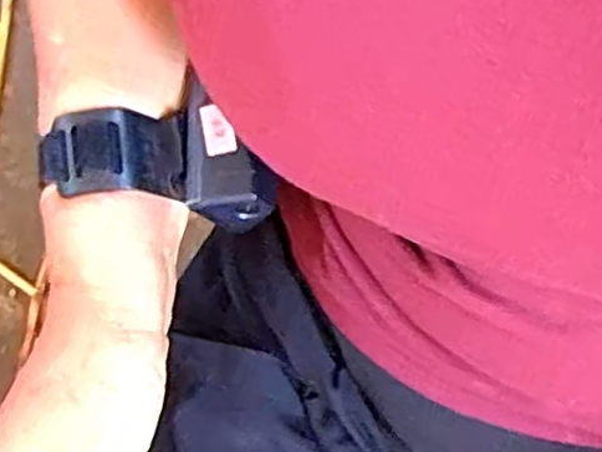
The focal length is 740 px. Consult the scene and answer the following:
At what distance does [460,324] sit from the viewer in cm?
28.1

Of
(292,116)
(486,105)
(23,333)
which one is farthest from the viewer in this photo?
(23,333)

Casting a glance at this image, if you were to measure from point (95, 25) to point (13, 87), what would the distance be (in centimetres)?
63.2

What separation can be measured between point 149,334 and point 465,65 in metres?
0.179

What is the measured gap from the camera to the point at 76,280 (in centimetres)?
31.3

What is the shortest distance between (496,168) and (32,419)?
19.6 cm

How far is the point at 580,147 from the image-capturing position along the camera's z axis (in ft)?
0.594

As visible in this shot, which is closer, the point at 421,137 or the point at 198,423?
the point at 421,137

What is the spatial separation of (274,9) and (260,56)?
0.020 metres

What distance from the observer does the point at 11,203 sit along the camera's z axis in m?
0.870

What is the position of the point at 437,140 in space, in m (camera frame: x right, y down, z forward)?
(0.038, -0.024, 0.204)

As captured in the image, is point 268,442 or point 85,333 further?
point 268,442

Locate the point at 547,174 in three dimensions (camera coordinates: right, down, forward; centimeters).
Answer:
(6.5, -1.4, 19.0)

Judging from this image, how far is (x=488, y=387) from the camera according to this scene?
29.4 centimetres

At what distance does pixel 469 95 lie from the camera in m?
0.192

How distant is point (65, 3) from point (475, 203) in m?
0.212

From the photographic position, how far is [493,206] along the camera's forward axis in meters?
0.206

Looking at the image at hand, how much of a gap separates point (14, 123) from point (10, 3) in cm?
14.5

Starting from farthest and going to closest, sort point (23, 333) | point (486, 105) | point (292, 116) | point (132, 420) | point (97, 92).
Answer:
1. point (23, 333)
2. point (97, 92)
3. point (132, 420)
4. point (292, 116)
5. point (486, 105)

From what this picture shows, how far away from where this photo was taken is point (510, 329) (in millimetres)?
265

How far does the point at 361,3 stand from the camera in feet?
0.636

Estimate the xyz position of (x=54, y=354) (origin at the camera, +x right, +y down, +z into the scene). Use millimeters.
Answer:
(-90, 49, 301)

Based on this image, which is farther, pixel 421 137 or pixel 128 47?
pixel 128 47
